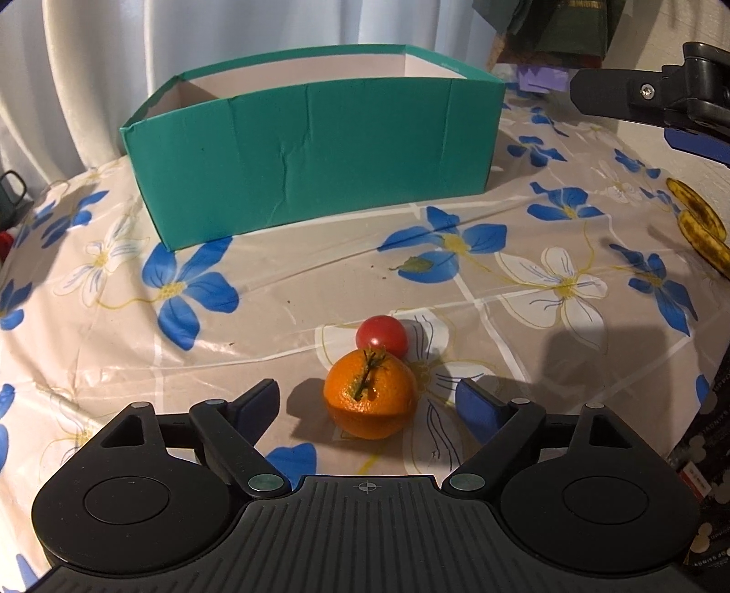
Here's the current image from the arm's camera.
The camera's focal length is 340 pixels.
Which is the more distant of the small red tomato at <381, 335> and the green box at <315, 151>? the green box
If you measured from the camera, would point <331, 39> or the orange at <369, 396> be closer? the orange at <369, 396>
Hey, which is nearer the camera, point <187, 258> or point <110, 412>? point <110, 412>
